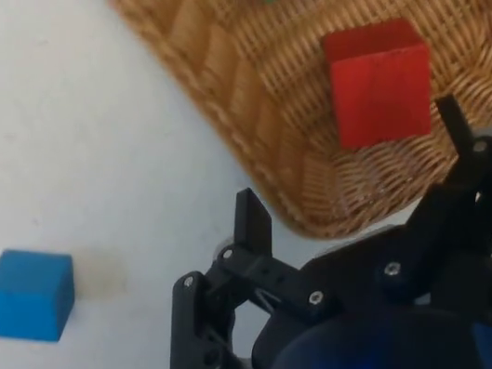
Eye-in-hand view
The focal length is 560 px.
Is the red block near 379,62 down or up from the blue block near 28,292 as it appears in the image?
Answer:
up
In the photo, is the red block near 379,62 right or left of the blue block near 28,292?
Answer:
right
Would the red block near 379,62 be too wide to fit between fingers spread 2.9 cm apart?
Answer:
yes
